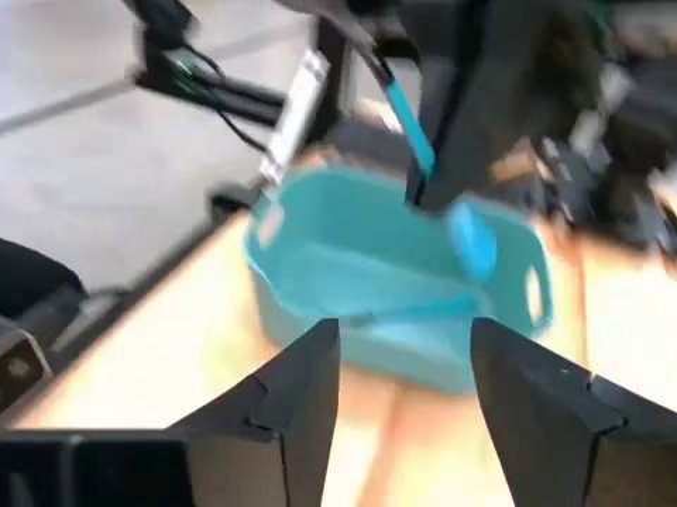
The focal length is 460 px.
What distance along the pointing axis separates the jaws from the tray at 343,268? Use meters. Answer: 0.273m from the fingertips.
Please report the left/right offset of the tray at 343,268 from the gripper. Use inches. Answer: Looks like 1.3in left.
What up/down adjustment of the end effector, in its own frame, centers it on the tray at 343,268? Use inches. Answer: Shift 3.7in down.
